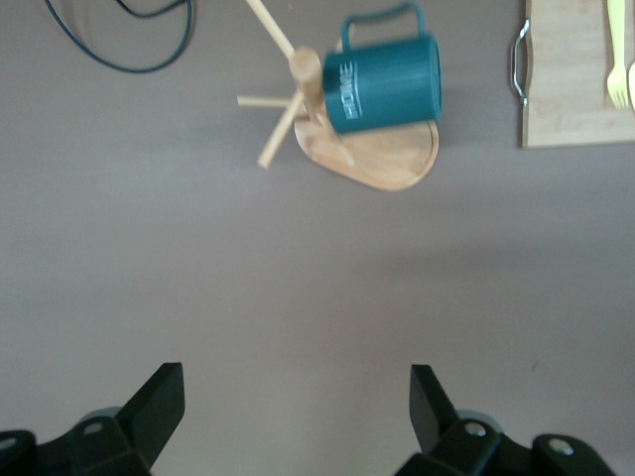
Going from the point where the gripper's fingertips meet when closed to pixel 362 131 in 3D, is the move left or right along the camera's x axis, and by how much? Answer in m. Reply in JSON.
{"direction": "right", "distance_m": 0.050}

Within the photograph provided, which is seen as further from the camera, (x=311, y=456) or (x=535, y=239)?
(x=311, y=456)

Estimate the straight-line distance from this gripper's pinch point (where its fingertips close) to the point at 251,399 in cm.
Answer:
55.2

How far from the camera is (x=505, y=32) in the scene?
55.2 cm

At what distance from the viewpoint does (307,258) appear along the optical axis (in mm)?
616

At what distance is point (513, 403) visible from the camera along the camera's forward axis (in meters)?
0.651

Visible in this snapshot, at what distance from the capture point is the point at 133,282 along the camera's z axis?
631 millimetres

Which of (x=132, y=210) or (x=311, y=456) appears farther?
(x=311, y=456)

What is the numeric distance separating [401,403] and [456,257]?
0.880ft

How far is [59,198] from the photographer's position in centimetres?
60.9

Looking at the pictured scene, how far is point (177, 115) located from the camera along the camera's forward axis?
583mm

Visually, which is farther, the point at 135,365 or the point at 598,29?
the point at 135,365

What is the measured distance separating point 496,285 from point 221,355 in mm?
468

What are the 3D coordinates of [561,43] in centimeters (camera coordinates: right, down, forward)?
(33.8, -28.1, 53.7)

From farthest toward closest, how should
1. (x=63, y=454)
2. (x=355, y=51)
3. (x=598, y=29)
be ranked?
(x=598, y=29) → (x=355, y=51) → (x=63, y=454)

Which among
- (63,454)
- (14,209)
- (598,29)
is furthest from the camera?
(14,209)

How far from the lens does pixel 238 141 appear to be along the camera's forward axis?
58.8 centimetres

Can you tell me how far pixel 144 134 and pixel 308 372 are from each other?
1.526 ft

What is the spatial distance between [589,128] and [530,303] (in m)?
0.279

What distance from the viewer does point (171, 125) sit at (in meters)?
0.586

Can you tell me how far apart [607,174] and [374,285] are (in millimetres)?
394

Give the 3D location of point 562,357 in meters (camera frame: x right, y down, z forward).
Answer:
(0.402, 0.192, 0.635)

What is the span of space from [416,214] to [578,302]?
1.002 feet

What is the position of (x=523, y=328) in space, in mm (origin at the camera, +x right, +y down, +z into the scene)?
(333, 142, 628)

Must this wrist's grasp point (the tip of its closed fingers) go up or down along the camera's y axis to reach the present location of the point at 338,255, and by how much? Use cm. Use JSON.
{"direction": "up", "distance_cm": 4.1}

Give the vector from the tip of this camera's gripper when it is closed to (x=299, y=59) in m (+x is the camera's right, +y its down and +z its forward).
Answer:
(-0.006, -0.203, 0.131)

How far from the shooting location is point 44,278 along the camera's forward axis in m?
0.633
